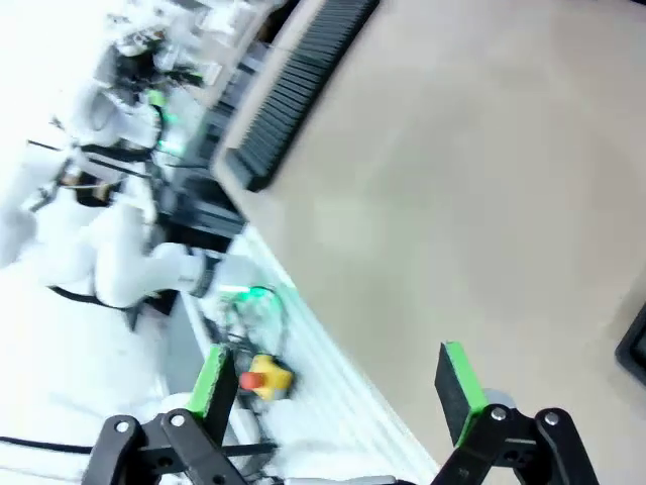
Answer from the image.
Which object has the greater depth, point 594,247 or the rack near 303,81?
the rack near 303,81
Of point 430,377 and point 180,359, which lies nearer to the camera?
point 430,377
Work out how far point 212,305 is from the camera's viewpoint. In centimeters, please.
roughly 89 cm
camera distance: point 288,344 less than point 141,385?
yes
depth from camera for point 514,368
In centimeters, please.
roughly 31 cm
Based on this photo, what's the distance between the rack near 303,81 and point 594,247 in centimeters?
roughly 59 cm
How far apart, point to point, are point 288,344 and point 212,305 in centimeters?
roughly 24 cm
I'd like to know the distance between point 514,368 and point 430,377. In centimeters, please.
roughly 10 cm
